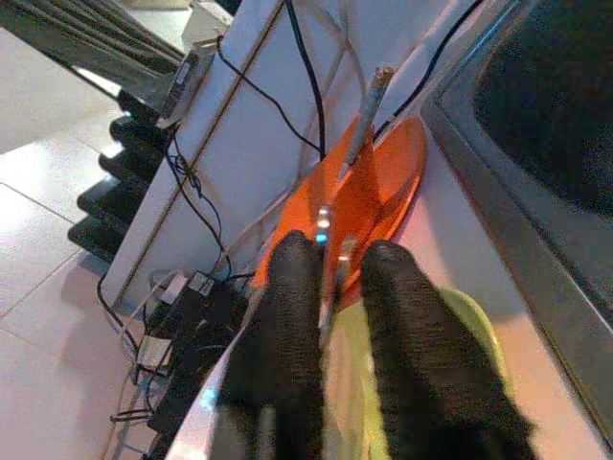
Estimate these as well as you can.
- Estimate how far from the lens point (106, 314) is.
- Maybe 0.721 m.
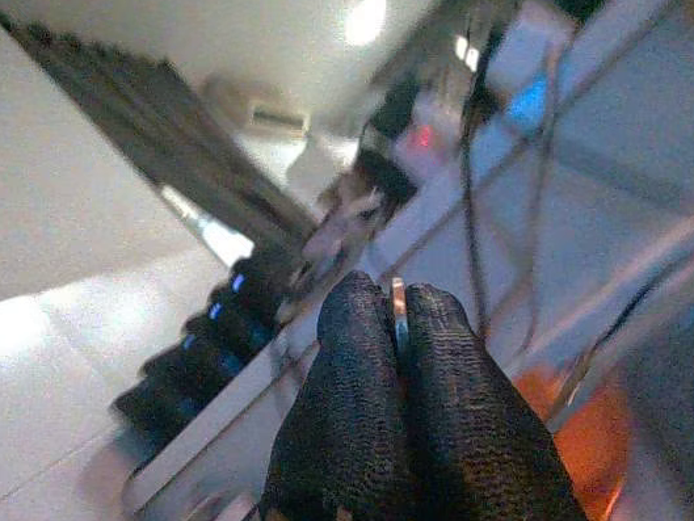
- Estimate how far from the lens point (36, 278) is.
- Maybe 0.931 m.
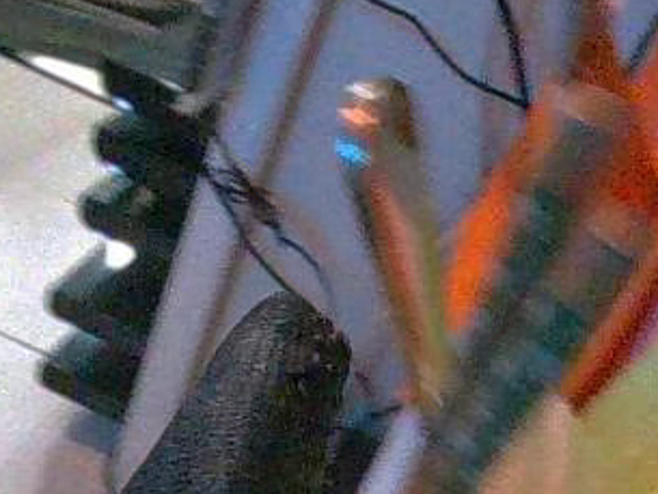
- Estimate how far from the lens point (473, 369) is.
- Maybe 0.091 m.
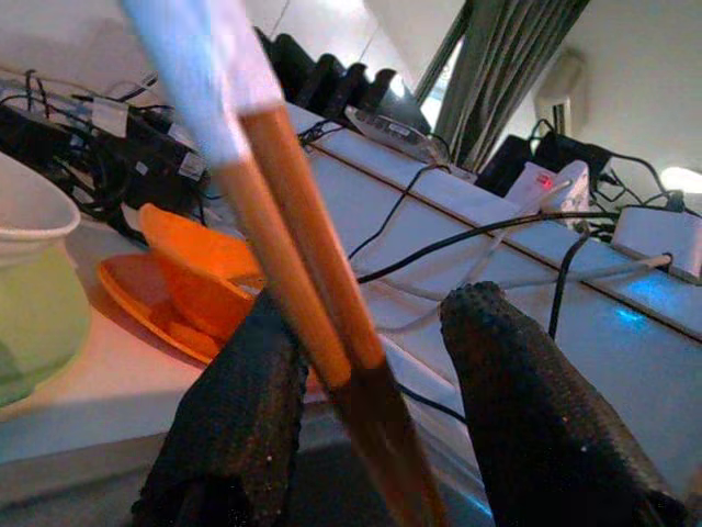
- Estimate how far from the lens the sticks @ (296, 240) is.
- Maybe 0.071 m.
